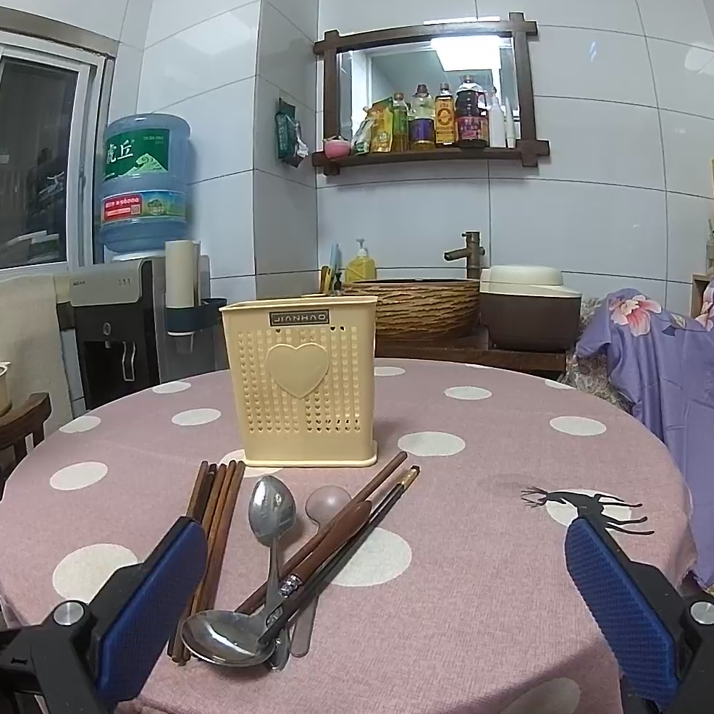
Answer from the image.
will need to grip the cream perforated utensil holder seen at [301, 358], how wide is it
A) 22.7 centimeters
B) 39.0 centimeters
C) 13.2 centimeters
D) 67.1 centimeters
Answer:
C) 13.2 centimeters
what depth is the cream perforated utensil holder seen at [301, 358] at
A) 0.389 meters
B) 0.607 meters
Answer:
A) 0.389 meters
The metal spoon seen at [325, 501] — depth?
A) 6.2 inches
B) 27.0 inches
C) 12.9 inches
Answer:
C) 12.9 inches
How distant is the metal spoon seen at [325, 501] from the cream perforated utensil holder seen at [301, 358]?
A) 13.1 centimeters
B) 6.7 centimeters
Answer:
A) 13.1 centimeters
